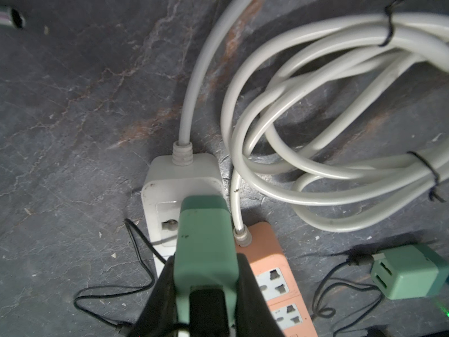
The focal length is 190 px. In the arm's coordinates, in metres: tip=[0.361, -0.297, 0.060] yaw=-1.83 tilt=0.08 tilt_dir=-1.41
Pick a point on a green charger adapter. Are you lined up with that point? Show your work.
Green charger adapter: pixel (204, 233)
Going straight down, the gripper lands at: (200, 199)
Error right in the picture ~ 0.000 m
Error up in the picture ~ 0.020 m (measured in the arm's xy plane; from this camera angle, the point appears below the landing spot)
Picture right, in the arm's axes = (cos(yaw), sin(yaw)) = (cos(-1.83), sin(-1.83)) = (-0.256, -0.967)
Picture up, in the arm's axes = (-sin(yaw), cos(yaw)) = (0.967, -0.256)
Move = error right * picture right + error up * picture up = 0.000 * (-0.256, -0.967) + 0.020 * (0.967, -0.256) = (0.019, -0.005) m
Target = tip + move = (0.361, -0.297) + (0.019, -0.005) = (0.380, -0.302) m
Length of the move = sqrt(0.019**2 + (-0.005)**2) = 0.01965 m
Lined up (within 0.02 m)? 0.01965 < 0.02, so yes
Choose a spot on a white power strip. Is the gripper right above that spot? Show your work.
White power strip: pixel (167, 186)
Going straight down, the gripper lands at: (200, 199)
Error right in the picture ~ -0.019 m
Error up in the picture ~ 0.030 m
Picture right, in the arm's axes = (cos(yaw), sin(yaw)) = (cos(-1.83), sin(-1.83)) = (-0.256, -0.967)
Picture up, in the arm's axes = (-sin(yaw), cos(yaw)) = (0.967, -0.256)
Move = error right * picture right + error up * picture up = -0.019 * (-0.256, -0.967) + 0.030 * (0.967, -0.256) = (0.034, 0.011) m
Target = tip + move = (0.361, -0.297) + (0.034, 0.011) = (0.395, -0.286) m
Length of the move = sqrt(0.034**2 + 0.011**2) = 0.036 m
Lined up (within 0.02 m)? 0.036 >= 0.02, so no
